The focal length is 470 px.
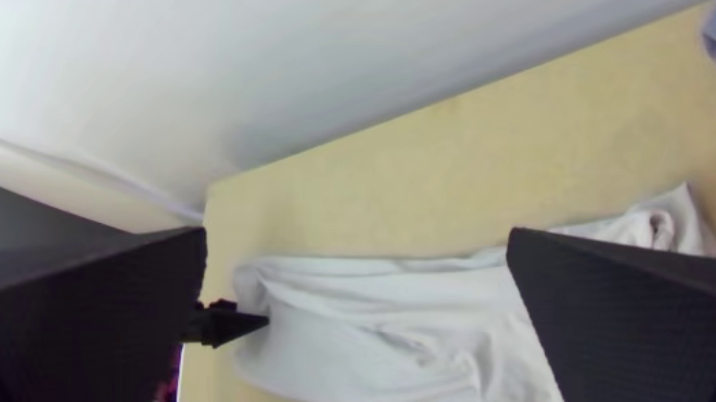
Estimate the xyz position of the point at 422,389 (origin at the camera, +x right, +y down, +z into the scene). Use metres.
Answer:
(0.063, 0.191, 0.444)

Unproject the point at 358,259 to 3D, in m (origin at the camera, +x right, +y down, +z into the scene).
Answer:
(0.000, 0.071, 0.567)

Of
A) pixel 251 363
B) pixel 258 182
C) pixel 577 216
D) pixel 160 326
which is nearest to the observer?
pixel 160 326

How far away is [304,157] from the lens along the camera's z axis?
2.350 ft

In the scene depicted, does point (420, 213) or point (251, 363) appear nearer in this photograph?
point (420, 213)

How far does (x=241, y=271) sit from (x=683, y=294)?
0.76 meters

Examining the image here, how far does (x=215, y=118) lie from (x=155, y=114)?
0.400ft

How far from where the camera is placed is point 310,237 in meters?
0.65

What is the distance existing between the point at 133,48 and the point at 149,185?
2.071ft

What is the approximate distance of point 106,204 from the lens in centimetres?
135.9

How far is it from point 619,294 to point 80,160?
4.096ft

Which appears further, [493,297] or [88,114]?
[88,114]

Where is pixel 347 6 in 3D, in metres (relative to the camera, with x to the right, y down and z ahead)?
(-0.013, -0.223, 0.508)

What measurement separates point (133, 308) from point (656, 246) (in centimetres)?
35.5

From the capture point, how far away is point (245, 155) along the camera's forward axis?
93.3 centimetres

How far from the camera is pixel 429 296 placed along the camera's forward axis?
47.9 centimetres

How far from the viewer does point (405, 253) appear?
518mm

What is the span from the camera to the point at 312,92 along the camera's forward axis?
0.69 metres

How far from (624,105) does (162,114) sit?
0.74 m

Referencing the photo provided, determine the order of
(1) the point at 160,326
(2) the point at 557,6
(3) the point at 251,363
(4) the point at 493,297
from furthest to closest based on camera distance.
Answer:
(3) the point at 251,363 > (2) the point at 557,6 > (4) the point at 493,297 > (1) the point at 160,326

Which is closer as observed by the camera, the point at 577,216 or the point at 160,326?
the point at 160,326

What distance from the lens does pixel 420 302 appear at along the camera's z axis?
0.48 m

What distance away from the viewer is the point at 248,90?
2.295 ft
